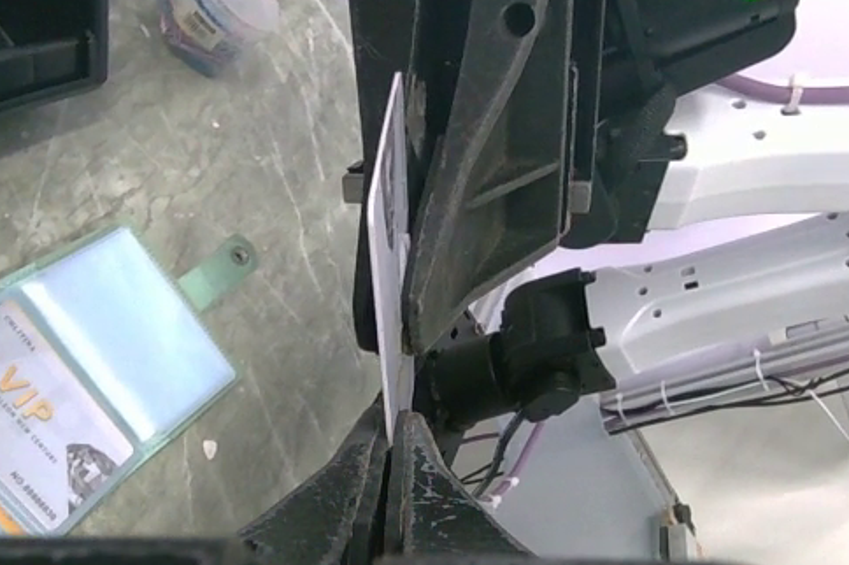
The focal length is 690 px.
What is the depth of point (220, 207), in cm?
42.8
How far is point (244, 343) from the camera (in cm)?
40.9
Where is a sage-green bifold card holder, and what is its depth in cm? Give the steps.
Pixel: (14, 407)
Edges: (18, 274), (124, 478)
Apparent span = √((124 − 18)² + (478 − 274)²) = 230 px
True span ≈ 10.5 cm
Distance from the camera = focal length × true span ÷ apparent span = 690 × 10.5 ÷ 230 = 31.5 cm
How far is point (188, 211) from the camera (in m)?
0.406
